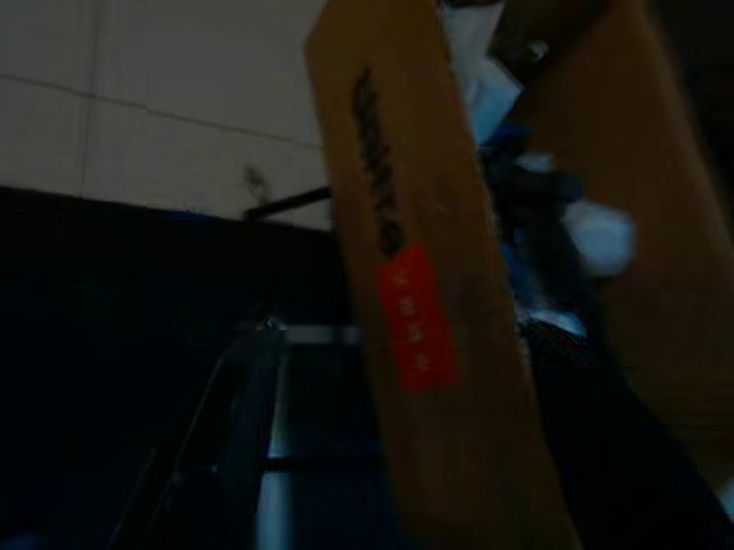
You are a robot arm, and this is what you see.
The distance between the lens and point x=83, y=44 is 31.3 in.
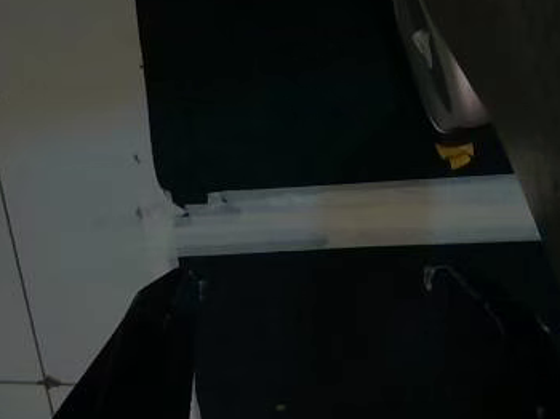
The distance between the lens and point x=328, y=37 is 24.0 in.
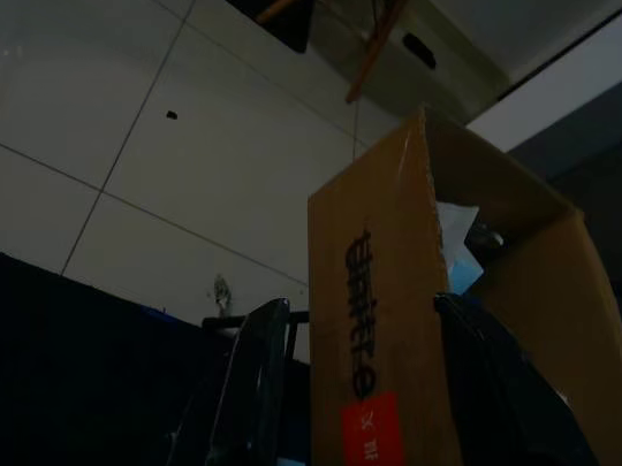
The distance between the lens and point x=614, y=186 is 33.5 in.
